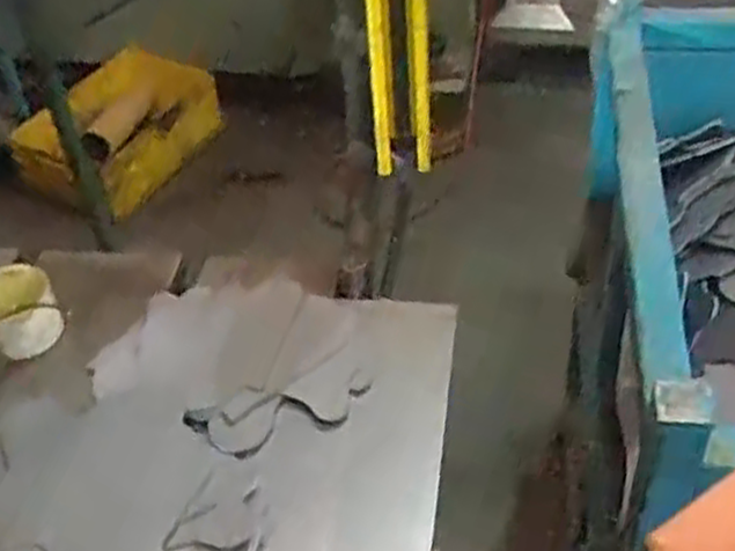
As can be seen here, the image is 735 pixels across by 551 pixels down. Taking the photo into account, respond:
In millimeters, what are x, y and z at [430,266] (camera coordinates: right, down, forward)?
(140, -19, 2033)

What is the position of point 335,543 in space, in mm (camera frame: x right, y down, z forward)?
(-23, 188, 638)

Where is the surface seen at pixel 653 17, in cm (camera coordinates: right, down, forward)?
(34.5, -31.1, 109.3)

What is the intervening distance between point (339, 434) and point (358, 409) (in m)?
0.026

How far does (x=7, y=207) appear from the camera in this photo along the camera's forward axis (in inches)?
96.06

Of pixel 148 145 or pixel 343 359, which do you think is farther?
pixel 148 145

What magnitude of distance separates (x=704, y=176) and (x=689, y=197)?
3.6cm

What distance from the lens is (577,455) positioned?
1.339m

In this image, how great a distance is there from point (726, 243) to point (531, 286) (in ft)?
3.664

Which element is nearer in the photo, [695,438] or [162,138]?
[695,438]

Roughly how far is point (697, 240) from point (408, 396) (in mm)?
414

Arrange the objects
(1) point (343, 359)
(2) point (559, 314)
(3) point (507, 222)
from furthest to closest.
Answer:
(2) point (559, 314)
(3) point (507, 222)
(1) point (343, 359)

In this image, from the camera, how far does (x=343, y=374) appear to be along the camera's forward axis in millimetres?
711

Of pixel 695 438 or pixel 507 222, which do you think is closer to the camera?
pixel 695 438

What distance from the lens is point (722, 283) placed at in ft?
2.934

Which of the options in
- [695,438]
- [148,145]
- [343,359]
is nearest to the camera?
[695,438]

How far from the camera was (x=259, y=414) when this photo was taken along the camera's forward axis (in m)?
0.675

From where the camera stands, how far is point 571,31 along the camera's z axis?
236.6cm

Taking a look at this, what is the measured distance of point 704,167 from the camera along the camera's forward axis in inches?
40.39

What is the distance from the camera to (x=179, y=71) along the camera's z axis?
2097mm

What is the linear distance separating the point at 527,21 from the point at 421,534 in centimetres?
181.8

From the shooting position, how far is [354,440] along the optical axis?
0.678m

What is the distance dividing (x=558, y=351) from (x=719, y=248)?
4.278ft
